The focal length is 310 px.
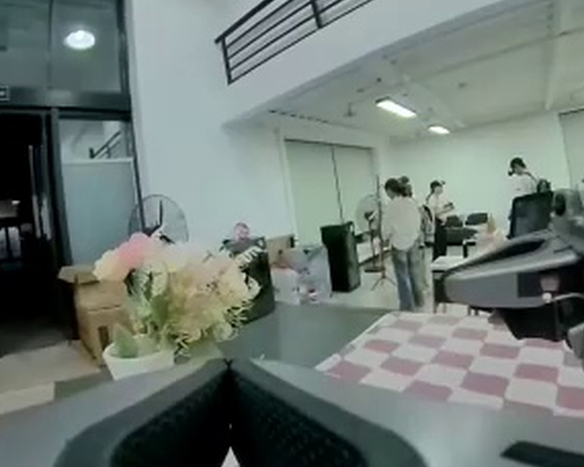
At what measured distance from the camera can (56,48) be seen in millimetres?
2350

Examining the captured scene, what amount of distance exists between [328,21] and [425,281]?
9.692 ft

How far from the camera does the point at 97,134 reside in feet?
9.195

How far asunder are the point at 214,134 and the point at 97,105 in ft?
4.605

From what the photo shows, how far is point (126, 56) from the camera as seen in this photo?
2.954 metres

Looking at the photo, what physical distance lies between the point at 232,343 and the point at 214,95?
9.502ft

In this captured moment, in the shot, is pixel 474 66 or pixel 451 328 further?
pixel 474 66

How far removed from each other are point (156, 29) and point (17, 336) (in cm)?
380.6

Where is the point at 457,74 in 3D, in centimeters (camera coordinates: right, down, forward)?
(212.5, -189.7, 346.5)

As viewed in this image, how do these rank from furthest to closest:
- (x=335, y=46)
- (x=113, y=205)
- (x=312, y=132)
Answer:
(x=312, y=132)
(x=113, y=205)
(x=335, y=46)

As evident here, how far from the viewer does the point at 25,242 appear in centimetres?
244.8

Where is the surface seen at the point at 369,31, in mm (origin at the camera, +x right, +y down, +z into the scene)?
(736, -1713, 2391)

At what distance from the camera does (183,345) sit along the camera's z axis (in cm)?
26.7

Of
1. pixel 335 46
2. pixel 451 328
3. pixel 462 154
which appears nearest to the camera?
pixel 451 328

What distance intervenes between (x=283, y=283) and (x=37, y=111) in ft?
10.926

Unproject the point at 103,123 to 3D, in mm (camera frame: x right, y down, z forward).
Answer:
(-2046, -1216, 2859)

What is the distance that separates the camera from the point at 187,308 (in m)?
0.259

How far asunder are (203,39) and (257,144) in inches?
62.12

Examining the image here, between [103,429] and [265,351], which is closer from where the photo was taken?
[103,429]

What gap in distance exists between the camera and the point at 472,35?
2511 mm

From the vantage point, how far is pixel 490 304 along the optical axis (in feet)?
0.723

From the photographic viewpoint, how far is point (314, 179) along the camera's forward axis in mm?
4882

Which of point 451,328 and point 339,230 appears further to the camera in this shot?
point 339,230
